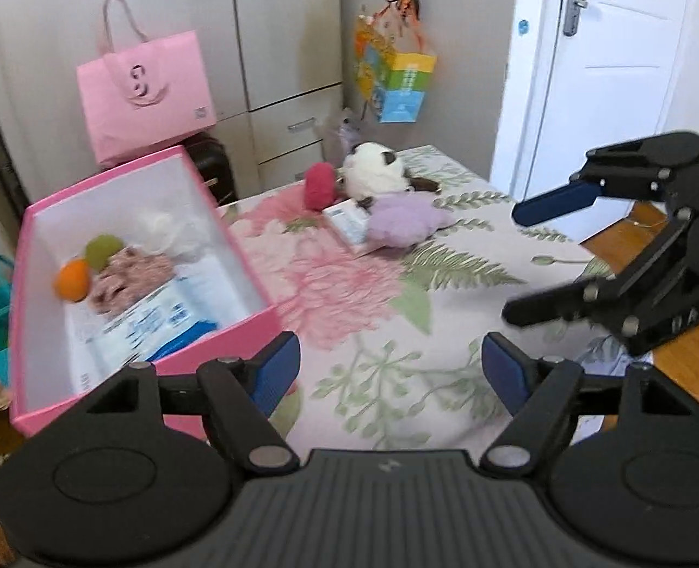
- Check whether the camera can see a white door. Return JSON.
- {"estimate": true}
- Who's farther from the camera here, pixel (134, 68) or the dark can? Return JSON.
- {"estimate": null}
- Let me know the depth of the small packet located at (350, 224). Measure in m. Return JSON.
- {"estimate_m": 0.446}
- what depth is the orange ball at
Measure in m. Return JSON.
- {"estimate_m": 0.378}
- Is the distance from the camera to pixel (600, 156) greater than the distance to pixel (301, 104)? Return JSON.
- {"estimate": false}
